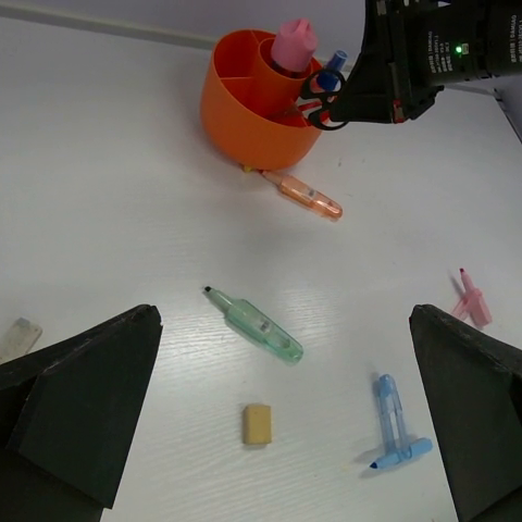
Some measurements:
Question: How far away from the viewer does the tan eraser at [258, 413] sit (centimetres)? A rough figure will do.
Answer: I'd say 38 centimetres.

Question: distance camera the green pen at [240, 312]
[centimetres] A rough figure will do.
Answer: The depth is 41 centimetres.

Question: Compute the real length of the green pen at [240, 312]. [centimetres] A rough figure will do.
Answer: 12 centimetres end to end.

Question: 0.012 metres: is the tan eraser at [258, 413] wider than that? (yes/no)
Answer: yes

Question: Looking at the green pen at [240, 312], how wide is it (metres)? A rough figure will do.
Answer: Just about 0.03 metres.

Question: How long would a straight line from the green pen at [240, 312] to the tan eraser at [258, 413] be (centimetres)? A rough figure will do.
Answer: Around 10 centimetres.

